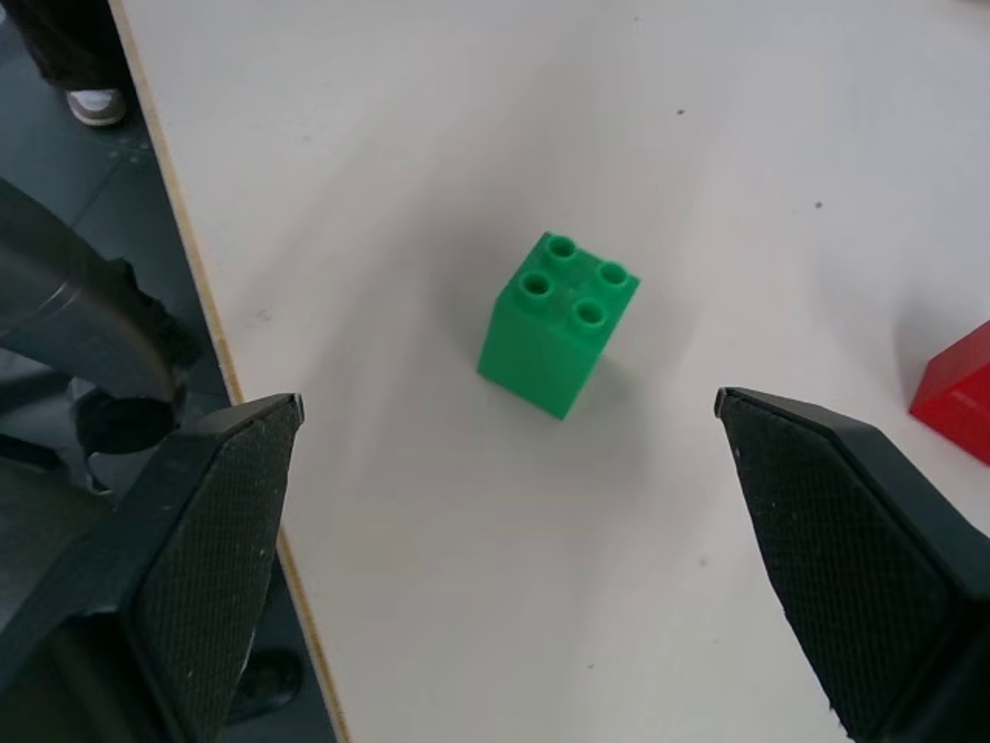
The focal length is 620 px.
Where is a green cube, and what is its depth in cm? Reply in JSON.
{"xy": [559, 310], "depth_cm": 16.3}
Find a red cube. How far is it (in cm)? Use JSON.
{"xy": [950, 403], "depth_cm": 18.9}
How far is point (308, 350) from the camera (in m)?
0.19
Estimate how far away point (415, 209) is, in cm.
22.6
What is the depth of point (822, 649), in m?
0.07
